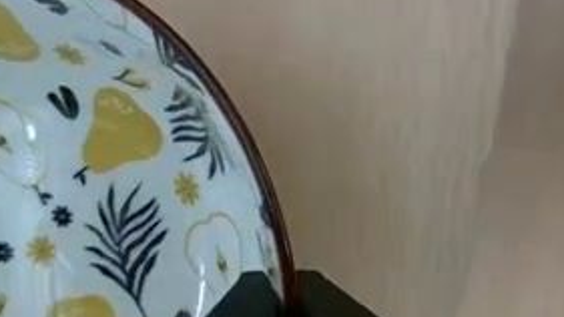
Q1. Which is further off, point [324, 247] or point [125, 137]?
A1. Point [324, 247]

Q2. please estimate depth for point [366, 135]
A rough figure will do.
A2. 297 mm

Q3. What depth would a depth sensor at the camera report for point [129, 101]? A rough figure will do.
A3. 129 mm

